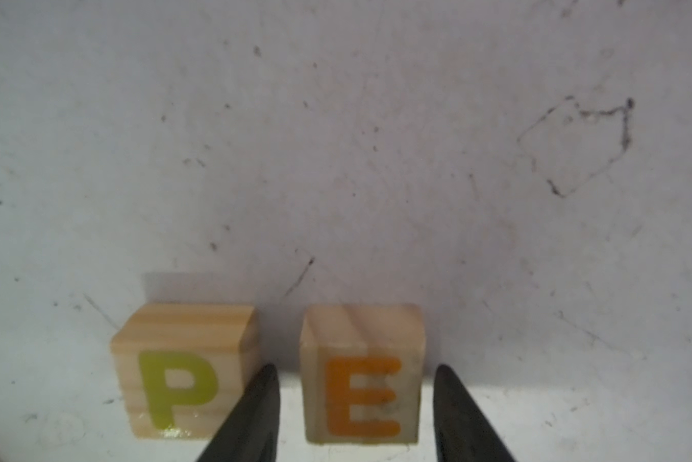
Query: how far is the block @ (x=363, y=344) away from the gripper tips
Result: 2.4 centimeters
